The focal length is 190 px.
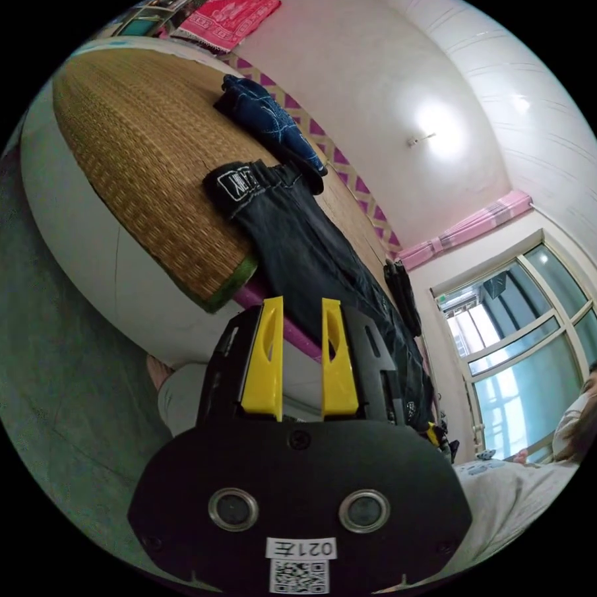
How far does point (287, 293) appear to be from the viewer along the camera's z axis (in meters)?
0.18

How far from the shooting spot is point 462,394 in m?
0.83

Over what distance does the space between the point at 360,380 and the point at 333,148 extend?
6.366ft

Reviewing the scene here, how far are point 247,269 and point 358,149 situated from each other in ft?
6.22

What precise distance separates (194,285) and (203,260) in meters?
0.02

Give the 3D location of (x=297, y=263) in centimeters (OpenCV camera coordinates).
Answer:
(-0.1, -4.0, 20.9)

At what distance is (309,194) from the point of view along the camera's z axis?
35.8 cm

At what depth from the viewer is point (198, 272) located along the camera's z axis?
0.13m

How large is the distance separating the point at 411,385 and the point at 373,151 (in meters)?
1.87

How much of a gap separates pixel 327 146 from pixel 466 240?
1669 millimetres

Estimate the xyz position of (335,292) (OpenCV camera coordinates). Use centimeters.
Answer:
(5.3, -0.9, 26.4)

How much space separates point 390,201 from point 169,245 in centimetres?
204.5

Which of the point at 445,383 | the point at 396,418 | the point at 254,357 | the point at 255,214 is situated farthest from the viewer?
the point at 445,383

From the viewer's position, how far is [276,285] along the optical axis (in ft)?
0.55

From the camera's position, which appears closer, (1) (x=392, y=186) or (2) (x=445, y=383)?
(2) (x=445, y=383)

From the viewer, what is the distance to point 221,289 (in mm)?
140

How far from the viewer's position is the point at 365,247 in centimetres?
69.7

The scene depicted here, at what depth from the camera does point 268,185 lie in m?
0.20

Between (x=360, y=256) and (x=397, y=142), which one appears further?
(x=397, y=142)

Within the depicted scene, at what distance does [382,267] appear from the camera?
895mm

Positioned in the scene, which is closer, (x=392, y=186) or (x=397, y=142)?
(x=397, y=142)

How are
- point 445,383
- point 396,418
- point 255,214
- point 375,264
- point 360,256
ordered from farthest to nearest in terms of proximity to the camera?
point 445,383 → point 375,264 → point 360,256 → point 255,214 → point 396,418

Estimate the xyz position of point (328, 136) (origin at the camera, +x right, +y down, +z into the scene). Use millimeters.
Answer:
(254, -1471, 1301)
